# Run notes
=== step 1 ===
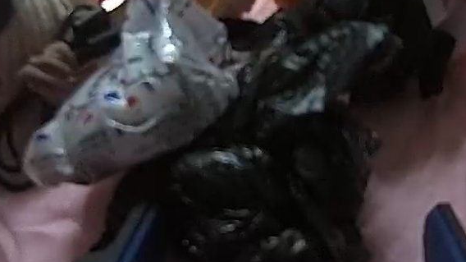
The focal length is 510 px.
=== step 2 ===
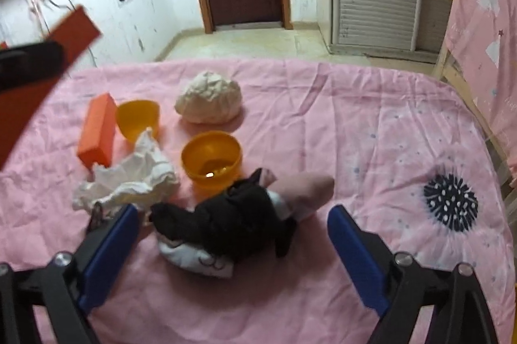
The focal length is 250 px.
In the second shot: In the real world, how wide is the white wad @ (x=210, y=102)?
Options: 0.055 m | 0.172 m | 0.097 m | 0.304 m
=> 0.055 m
